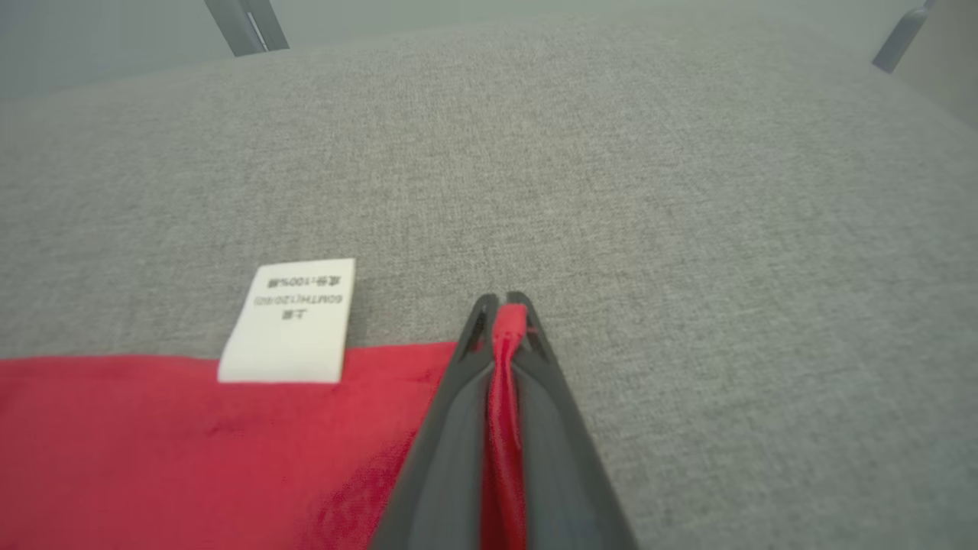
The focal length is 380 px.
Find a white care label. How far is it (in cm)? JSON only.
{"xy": [293, 321], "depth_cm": 9.1}
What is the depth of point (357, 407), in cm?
8.4
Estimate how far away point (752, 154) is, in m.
0.142
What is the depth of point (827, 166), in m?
0.139
